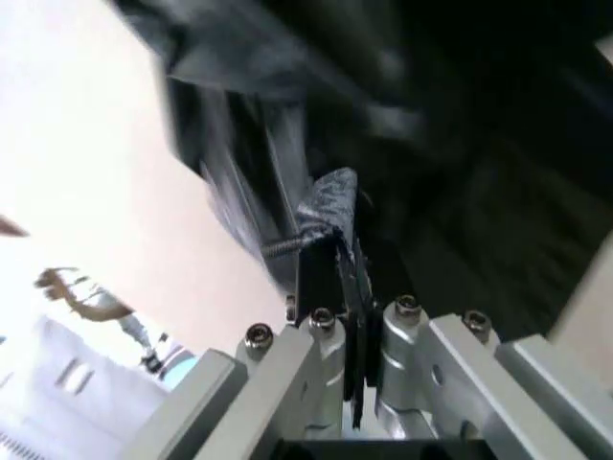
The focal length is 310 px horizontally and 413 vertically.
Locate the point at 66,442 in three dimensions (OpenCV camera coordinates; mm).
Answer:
(-736, 481, 958)

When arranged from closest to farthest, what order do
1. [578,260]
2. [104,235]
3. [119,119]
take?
1. [578,260]
2. [119,119]
3. [104,235]

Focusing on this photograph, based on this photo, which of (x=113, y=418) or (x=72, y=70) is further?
(x=113, y=418)

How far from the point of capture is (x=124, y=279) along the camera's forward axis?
22.42 inches

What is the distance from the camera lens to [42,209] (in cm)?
52.7

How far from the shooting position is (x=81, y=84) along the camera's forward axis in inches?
15.11

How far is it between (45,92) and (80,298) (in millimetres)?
797

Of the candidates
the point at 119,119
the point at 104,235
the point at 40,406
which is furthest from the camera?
the point at 40,406

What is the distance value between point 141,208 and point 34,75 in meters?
0.175

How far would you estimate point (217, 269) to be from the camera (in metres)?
0.496

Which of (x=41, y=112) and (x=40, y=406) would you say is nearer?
(x=41, y=112)

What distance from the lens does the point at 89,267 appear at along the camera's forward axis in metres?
0.578

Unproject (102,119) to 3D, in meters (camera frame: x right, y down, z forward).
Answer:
(-0.264, -0.113, 0.403)

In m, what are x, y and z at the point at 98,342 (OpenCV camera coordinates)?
(-0.732, 0.287, 1.099)

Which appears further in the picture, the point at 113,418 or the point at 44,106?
the point at 113,418

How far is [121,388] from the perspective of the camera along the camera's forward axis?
108.8 cm

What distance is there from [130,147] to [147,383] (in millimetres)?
934

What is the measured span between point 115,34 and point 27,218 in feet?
1.256

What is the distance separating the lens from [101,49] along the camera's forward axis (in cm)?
35.3

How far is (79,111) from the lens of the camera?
40.6cm

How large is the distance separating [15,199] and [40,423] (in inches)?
27.54

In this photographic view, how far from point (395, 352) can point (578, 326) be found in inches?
16.30

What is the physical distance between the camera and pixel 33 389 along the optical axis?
3.159ft
